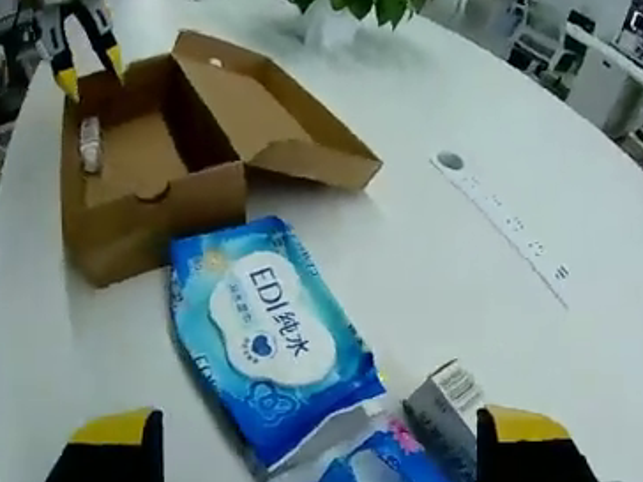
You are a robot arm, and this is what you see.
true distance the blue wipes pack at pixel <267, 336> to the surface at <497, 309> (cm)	22
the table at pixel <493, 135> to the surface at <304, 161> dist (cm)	41
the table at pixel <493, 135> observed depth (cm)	56
